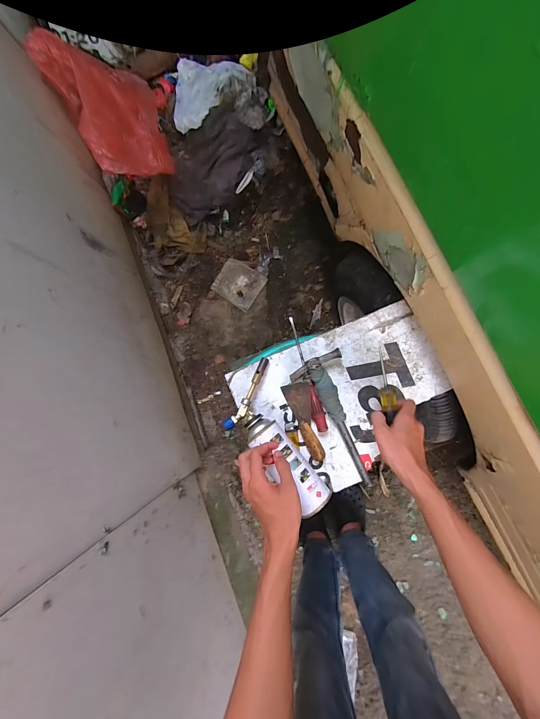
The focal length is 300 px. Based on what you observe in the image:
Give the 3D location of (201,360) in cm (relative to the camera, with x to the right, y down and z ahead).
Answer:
(-24.3, 0.4, 107.1)

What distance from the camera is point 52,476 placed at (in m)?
0.420

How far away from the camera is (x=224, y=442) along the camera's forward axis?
1.058 meters

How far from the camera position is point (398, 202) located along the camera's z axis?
1.283 feet

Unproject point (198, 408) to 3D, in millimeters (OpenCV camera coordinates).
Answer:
(-252, 171, 1055)

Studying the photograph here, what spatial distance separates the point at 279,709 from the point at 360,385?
44.2 centimetres

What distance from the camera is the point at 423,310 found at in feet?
1.517

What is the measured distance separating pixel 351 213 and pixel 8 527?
69.6cm

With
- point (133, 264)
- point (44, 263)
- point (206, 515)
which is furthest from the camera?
point (133, 264)

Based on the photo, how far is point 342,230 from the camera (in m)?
0.648

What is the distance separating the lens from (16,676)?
30.6 cm

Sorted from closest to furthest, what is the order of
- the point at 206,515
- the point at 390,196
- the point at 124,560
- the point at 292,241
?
the point at 390,196 < the point at 124,560 < the point at 206,515 < the point at 292,241

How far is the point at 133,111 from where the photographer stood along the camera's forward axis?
0.864 m

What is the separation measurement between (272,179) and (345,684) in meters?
1.315

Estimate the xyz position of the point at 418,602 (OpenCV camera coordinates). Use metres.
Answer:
(0.482, 0.792, 0.975)

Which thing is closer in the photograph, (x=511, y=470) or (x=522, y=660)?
(x=522, y=660)

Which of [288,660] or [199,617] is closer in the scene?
[288,660]

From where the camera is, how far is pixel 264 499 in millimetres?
407

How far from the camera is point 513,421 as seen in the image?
14.95 inches

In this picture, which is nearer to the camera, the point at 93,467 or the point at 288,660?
the point at 288,660

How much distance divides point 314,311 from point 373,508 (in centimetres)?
70.9

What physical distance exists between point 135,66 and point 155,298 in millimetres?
702

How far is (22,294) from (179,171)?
0.693 meters
